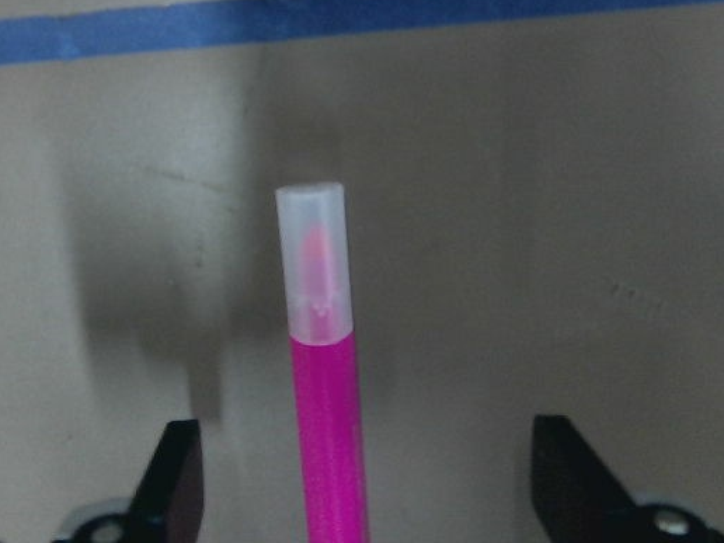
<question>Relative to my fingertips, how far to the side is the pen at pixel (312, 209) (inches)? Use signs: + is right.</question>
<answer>-0.5</answer>
